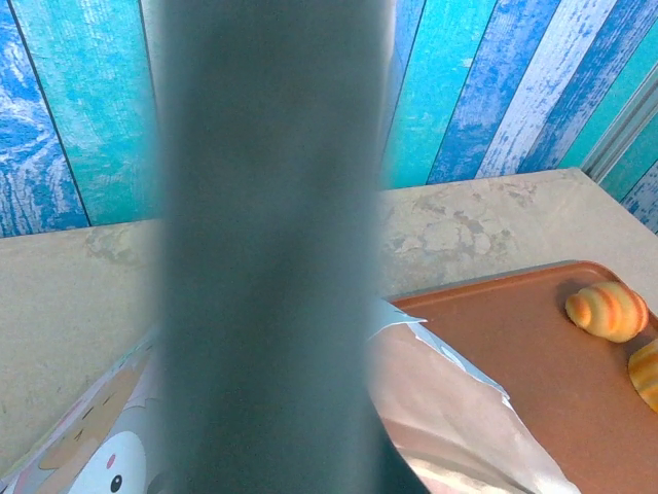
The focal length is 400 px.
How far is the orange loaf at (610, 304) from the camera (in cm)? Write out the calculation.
Real span: about 6.7 cm
Edges: (593, 335), (622, 284)
Apparent span = sqrt((622 - 593)^2 + (335 - 284)^2) = 59 px
Depth = focal length * real span / apparent span = 400 * 6.7 / 59 = 45.4 cm
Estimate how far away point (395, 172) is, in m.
0.60
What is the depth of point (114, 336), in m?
0.37
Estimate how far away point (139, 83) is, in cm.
38.7
